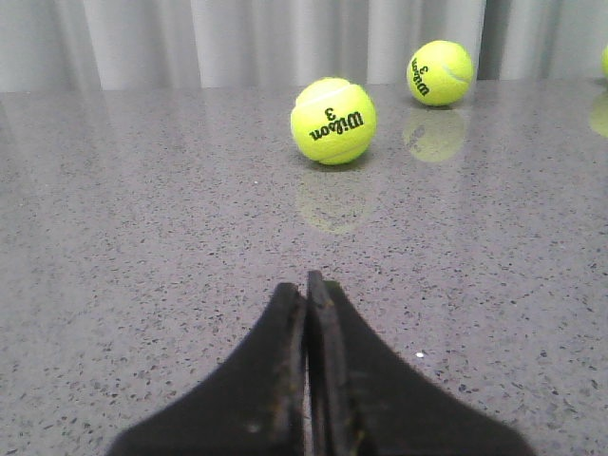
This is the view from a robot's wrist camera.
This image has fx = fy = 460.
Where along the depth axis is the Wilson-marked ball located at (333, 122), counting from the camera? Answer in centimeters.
34.2 cm
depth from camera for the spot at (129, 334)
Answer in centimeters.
21.3 cm
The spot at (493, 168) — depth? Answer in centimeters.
35.7 cm
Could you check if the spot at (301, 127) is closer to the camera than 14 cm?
no
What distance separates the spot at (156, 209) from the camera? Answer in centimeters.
32.3 cm
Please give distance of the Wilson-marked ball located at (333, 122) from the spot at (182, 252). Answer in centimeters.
14.6 cm
